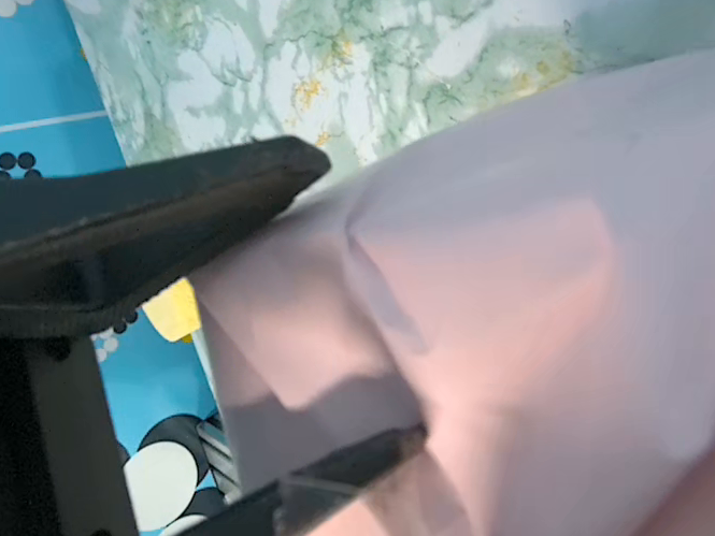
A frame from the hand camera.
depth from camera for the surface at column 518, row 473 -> 9.7 centimetres
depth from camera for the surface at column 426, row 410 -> 10.7 centimetres
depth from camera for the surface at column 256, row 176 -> 12.1 centimetres
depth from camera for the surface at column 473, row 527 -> 10.2 centimetres
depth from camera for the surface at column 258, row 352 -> 13.2 centimetres
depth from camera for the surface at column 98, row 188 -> 11.6 centimetres
